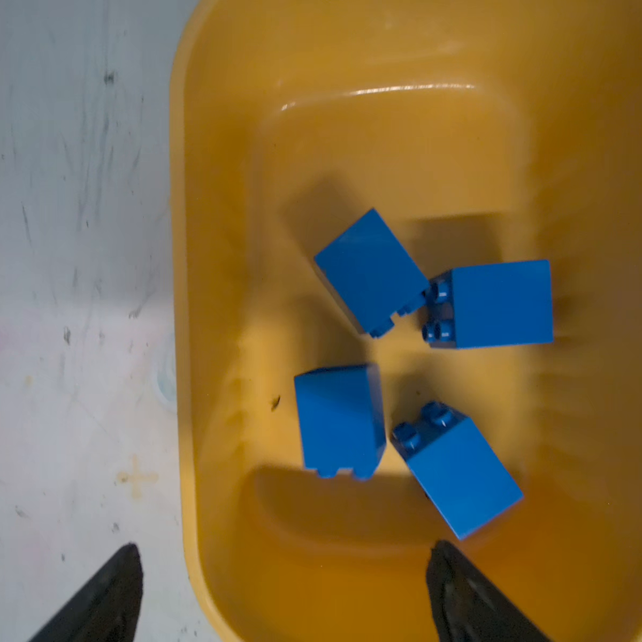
Query: If the photo is flipped horizontally, on which side of the blue lego at pixel [337, 393] would the blue block at pixel [465, 480] appear: right or left?
Result: Left.
Query: If the photo is rotated 180 degrees, on which side of the blue lego at pixel [337, 393] does the blue block at pixel [465, 480] appear, right or left?
Result: Left.
